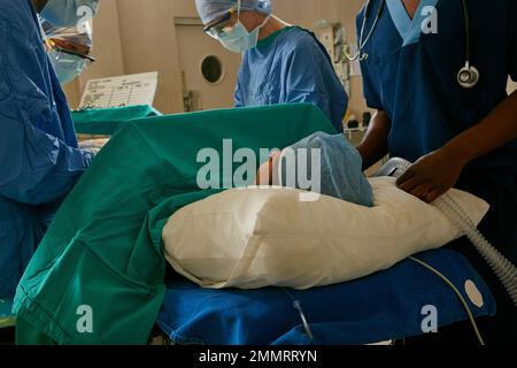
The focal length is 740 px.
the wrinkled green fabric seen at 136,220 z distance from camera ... 165 cm
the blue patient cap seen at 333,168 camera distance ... 162 cm
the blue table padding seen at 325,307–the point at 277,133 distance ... 62 cm
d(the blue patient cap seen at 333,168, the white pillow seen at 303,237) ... 25 cm
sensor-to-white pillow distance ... 142 cm
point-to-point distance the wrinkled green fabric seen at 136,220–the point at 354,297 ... 52 cm
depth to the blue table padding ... 143 cm
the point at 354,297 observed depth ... 147 cm
